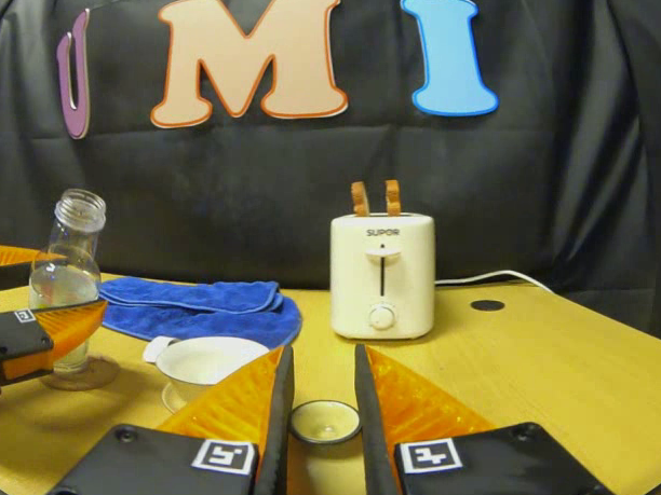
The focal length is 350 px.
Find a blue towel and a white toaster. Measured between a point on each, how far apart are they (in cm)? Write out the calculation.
Blue towel: pixel (247, 312), depth: about 46.5 cm
White toaster: pixel (382, 244), depth: about 39.3 cm
Gap in the image plane: about 21.8 cm
Depth gap = 46.5 - 39.3 = 7.2 cm
Straight-line distance = sqrt(gap in the image plane^2 + depth gap^2) = sqrt(21.8^2 + 7.2^2) = 23.0 cm
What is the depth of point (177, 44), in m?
0.593
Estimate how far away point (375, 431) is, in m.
0.076
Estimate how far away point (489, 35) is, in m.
0.583
